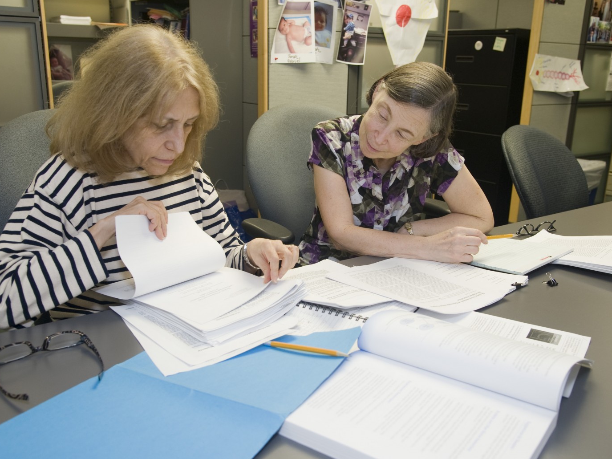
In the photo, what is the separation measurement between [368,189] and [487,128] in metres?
2.20

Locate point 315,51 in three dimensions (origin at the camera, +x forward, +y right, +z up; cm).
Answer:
(231, 4, 75)

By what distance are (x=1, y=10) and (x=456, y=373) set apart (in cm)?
182

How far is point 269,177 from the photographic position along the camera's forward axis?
5.04ft

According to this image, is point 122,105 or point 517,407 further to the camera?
point 122,105

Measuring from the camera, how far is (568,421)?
649 mm

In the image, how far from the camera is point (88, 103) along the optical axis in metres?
1.02

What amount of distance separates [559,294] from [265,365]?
0.63 meters

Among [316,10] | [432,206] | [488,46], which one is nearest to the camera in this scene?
[432,206]

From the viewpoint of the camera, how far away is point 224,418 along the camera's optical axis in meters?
0.63

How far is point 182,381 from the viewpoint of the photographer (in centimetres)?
70

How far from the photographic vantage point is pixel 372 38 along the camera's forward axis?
255 centimetres

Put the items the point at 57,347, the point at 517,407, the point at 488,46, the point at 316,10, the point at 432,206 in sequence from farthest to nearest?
the point at 488,46 > the point at 316,10 > the point at 432,206 > the point at 57,347 > the point at 517,407

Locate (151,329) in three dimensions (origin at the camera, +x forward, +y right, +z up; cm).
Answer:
(85, -24, -16)

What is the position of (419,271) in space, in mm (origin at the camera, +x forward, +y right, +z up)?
(1133, 235, -88)

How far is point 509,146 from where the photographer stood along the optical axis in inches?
70.4

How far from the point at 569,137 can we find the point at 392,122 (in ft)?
9.01

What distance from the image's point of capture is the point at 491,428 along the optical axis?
609 millimetres

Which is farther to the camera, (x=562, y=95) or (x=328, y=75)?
(x=562, y=95)

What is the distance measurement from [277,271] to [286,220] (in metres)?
0.56

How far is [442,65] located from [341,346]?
7.95 ft

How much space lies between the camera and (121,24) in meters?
3.64

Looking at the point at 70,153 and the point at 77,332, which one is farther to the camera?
the point at 70,153
